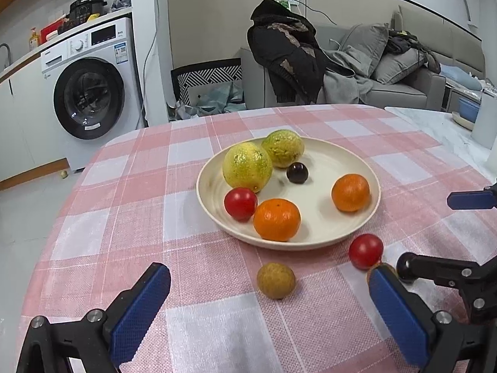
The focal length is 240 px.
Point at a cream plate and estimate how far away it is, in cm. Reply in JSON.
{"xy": [323, 226], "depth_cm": 22.2}
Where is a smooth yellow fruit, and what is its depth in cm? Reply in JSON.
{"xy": [248, 167], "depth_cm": 23.3}
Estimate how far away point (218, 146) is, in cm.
36.8
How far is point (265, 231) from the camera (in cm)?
19.3
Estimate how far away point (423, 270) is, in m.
0.140
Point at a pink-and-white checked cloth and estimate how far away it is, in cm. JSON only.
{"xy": [229, 363], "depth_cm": 12.7}
